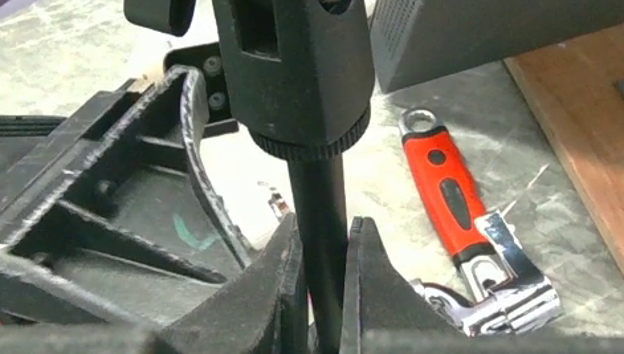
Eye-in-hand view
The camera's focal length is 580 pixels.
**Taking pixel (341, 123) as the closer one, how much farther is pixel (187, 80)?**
119 millimetres

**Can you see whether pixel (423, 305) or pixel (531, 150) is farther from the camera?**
Pixel (531, 150)

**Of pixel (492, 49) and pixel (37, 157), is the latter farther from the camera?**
No

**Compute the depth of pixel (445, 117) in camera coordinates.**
426 millimetres

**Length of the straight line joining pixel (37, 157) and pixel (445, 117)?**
309 millimetres

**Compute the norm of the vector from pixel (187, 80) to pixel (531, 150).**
273 millimetres

